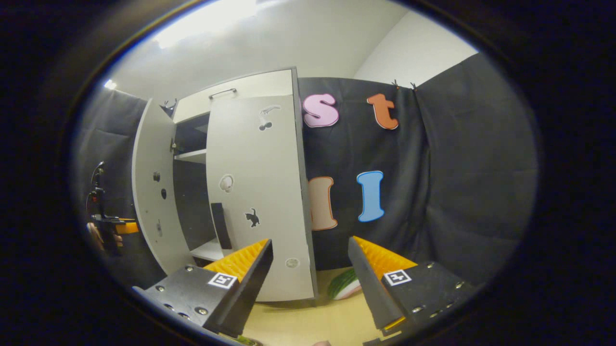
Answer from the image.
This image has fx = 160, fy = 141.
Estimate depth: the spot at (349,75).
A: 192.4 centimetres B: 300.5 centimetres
A
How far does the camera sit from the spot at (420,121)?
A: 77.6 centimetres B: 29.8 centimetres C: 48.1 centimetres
A
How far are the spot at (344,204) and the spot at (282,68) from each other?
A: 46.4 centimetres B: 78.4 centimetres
B
